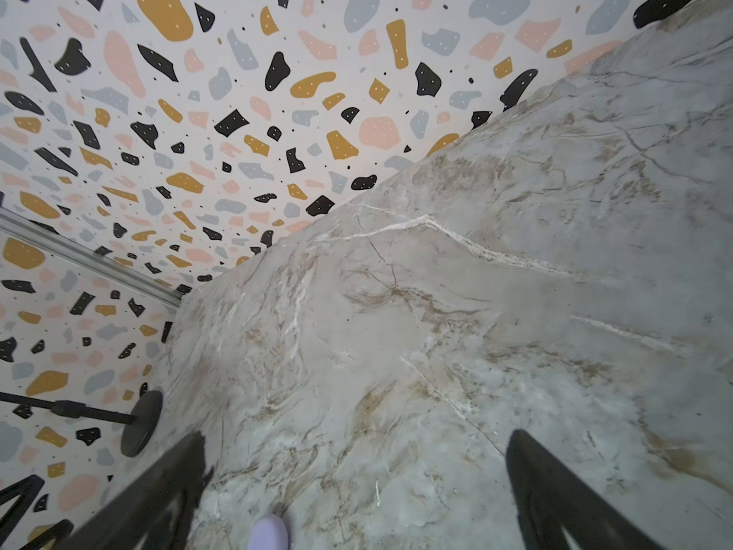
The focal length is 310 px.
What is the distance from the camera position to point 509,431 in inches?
9.70

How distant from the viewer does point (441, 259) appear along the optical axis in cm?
36.1

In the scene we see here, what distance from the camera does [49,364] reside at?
60.8cm

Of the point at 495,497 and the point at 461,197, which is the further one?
the point at 461,197

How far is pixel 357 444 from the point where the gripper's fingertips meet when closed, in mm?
251

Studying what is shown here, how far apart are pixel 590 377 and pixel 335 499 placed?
0.249m

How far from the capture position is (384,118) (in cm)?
44.9

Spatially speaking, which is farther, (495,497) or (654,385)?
(495,497)

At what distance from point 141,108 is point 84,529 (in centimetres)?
54.5

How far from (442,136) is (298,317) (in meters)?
0.336

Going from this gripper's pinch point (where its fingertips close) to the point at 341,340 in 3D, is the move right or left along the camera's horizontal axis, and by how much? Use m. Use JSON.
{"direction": "left", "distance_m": 0.029}

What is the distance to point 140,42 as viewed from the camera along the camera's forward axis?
37.3cm

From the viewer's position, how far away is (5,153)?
19.57 inches

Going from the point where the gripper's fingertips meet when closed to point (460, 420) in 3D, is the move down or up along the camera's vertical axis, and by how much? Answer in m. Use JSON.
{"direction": "down", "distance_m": 0.068}

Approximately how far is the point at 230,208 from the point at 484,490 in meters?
0.571

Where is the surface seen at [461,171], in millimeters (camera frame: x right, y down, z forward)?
(124, -127, 408)

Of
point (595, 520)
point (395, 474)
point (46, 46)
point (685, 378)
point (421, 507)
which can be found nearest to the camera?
point (595, 520)

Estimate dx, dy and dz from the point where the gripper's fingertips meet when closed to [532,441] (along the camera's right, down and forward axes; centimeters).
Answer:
(5.0, -0.7, -0.8)

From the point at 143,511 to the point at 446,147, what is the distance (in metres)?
0.470

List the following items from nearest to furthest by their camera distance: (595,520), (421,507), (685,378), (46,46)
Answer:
(595,520)
(685,378)
(421,507)
(46,46)

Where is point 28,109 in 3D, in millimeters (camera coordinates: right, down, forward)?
(-504, -231, 438)

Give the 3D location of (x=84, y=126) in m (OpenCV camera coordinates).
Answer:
(-0.437, -0.216, 0.460)

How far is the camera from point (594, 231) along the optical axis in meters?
0.277

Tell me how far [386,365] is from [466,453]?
0.111m

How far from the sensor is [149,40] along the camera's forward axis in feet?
1.221

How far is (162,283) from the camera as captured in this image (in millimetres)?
796
